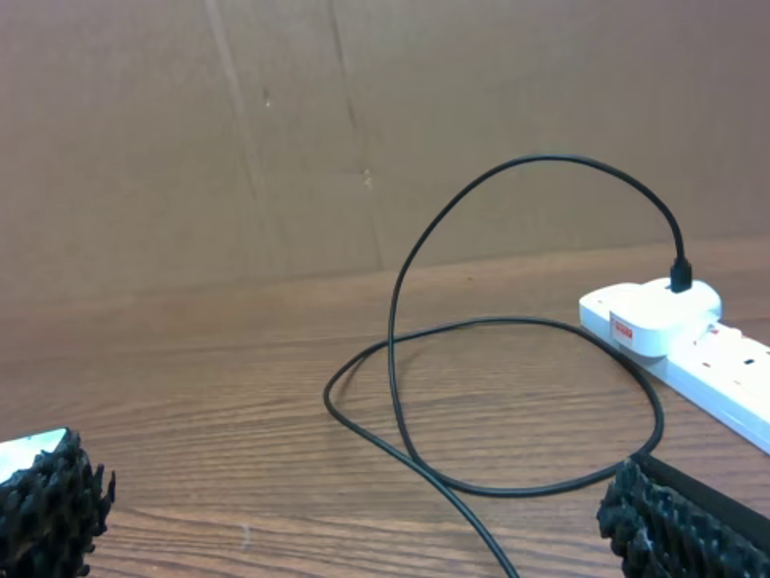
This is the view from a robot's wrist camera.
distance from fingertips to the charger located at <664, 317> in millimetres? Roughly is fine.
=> 328 millimetres
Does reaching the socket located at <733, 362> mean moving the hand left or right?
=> Right
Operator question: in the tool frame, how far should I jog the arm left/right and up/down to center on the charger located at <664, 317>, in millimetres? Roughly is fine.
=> 201 millimetres to the right / 94 millimetres down
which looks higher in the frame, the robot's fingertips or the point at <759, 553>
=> The robot's fingertips
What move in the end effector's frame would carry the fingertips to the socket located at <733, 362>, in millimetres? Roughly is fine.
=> 239 millimetres to the right / 114 millimetres down / 217 millimetres forward
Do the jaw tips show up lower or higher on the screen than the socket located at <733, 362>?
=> Lower
